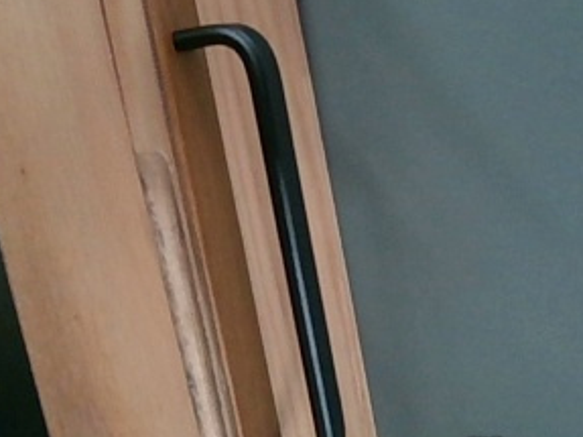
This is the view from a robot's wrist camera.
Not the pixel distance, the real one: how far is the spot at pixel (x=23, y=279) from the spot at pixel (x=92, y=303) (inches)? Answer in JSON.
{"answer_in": 1.1}

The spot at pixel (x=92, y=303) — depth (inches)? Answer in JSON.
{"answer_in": 8.4}

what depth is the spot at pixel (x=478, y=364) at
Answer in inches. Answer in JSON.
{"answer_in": 15.4}

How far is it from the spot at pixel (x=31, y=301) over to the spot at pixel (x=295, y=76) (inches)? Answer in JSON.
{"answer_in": 8.1}

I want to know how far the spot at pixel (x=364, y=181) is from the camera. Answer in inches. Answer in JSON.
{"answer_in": 15.3}

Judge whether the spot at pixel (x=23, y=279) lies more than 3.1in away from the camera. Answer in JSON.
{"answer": true}

